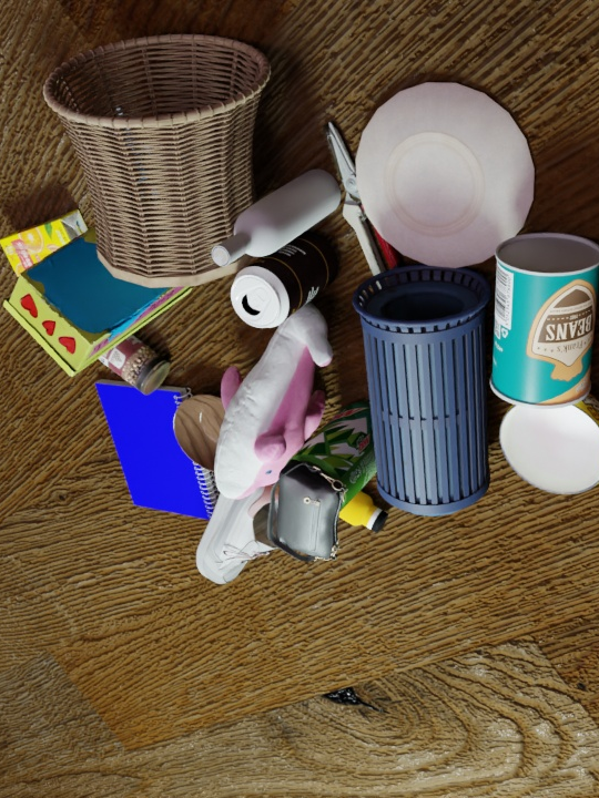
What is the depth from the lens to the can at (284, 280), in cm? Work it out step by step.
Edge pixels: (237, 315), (332, 243)
Physical span across the view ≈ 13.2 cm
Span in pixels = √((332 - 237)² + (315 - 243)²) = 119 px
Focal length ≈ 1020 px
Depth = focal length × physical span / span in pixels = 1020 × 13.2 / 119 = 113.1 cm
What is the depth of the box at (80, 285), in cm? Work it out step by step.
Edge pixels: (70, 376), (192, 287)
Physical span across the view ≈ 17.9 cm
Span in pixels = √((192 - 70)² + (376 - 287)²) = 151 px
Depth = focal length × physical span / span in pixels = 1020 × 17.9 / 151 = 120.9 cm
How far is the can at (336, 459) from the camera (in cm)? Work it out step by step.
Edge pixels: (367, 401), (307, 464)
Physical span across the view ≈ 10.1 cm
Span in pixels = √((367 - 307)² + (464 - 401)²) = 87 px
Depth = focal length × physical span / span in pixels = 1020 × 10.1 / 87 = 118.4 cm
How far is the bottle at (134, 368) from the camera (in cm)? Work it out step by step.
Edge pixels: (108, 350), (161, 385)
Physical span across the view ≈ 8.6 cm
Span in pixels = √((161 - 108)² + (385 - 350)²) = 64 px
Depth = focal length × physical span / span in pixels = 1020 × 8.6 / 64 = 137.1 cm
